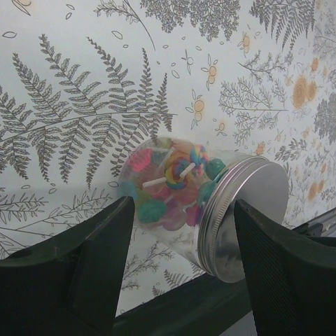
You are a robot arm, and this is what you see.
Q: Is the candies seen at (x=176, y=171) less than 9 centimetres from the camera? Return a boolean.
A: false
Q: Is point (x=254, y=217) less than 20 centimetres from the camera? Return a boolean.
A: true
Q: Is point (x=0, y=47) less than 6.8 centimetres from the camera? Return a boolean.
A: false
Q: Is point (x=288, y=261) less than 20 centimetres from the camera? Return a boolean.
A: true
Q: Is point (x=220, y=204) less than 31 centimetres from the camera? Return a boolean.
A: true
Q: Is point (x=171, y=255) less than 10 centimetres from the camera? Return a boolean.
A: false
